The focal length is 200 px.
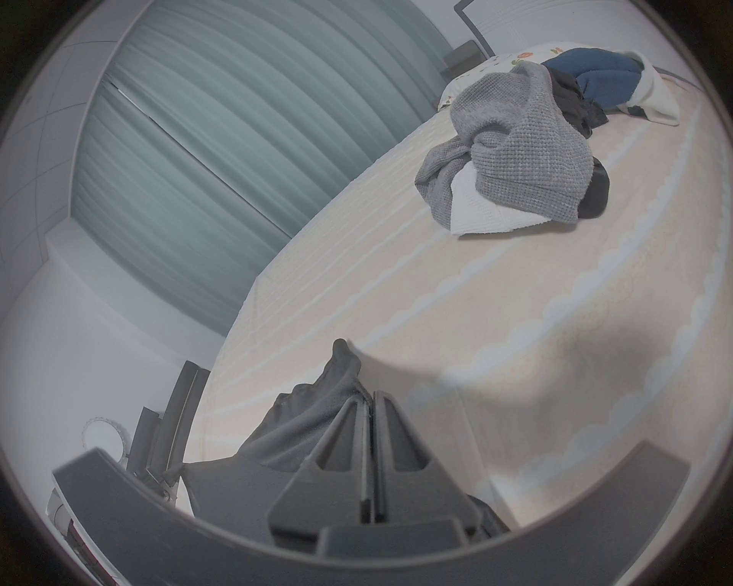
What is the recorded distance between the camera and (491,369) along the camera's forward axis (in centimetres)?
11.2

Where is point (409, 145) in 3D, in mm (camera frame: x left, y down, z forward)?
(-169, -578, 652)

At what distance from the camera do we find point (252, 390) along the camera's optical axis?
0.333 m

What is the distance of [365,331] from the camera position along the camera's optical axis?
0.711 feet

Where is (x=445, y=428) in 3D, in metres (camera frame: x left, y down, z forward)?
(-0.053, 0.089, 0.109)

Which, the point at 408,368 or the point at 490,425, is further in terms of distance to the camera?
the point at 408,368

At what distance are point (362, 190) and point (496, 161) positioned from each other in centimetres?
59.3

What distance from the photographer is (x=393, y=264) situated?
252 mm

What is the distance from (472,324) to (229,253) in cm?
177.2

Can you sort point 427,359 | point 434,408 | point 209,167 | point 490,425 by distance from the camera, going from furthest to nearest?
point 209,167
point 427,359
point 434,408
point 490,425

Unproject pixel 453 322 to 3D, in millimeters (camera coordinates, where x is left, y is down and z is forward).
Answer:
(-71, 24, 152)

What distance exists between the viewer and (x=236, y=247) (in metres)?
1.371

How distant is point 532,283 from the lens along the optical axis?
120 millimetres

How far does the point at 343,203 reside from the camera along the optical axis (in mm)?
706

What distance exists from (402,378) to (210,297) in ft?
7.356

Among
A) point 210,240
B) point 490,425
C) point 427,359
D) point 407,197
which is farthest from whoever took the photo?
point 210,240

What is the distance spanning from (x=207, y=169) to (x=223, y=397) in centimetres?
141.3

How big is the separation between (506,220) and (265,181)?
1.402 meters

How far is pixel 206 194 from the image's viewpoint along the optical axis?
107.5 centimetres

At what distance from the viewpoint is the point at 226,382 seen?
49.2 cm

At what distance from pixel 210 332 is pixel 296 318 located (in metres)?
2.571

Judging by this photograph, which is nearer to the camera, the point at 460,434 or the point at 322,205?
the point at 460,434

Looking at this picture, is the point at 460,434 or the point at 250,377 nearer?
the point at 460,434
